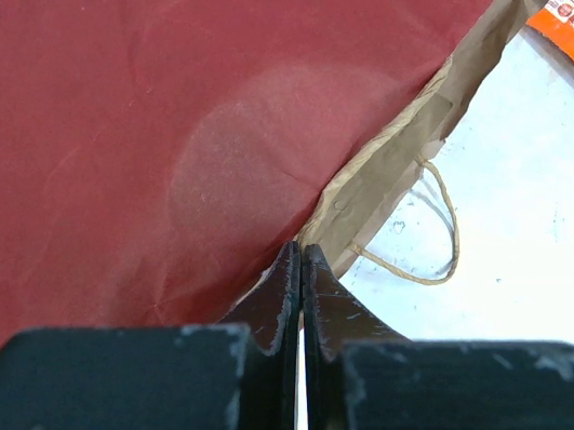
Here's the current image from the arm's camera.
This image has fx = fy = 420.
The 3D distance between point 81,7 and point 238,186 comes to 10 cm.
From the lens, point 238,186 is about 16 cm away.
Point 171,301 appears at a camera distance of 15 cm.
